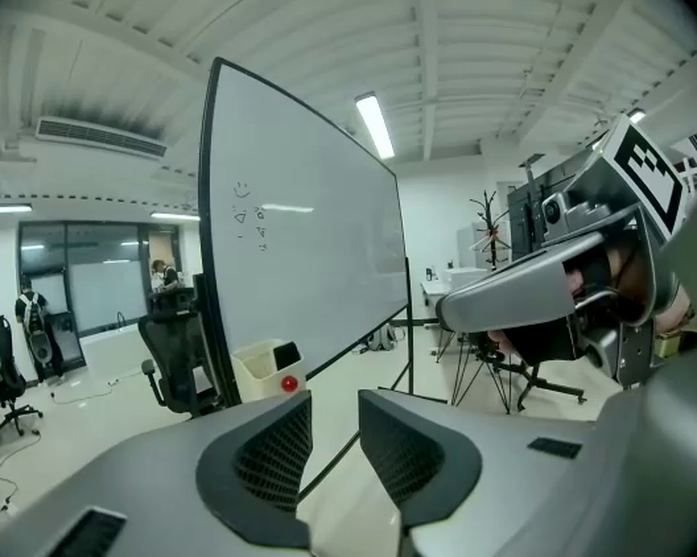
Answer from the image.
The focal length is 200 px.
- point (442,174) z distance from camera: 10ft
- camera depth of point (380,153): 8ft
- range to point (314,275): 2ft
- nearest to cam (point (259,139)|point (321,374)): point (259,139)
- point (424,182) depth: 10ft
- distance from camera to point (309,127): 2ft
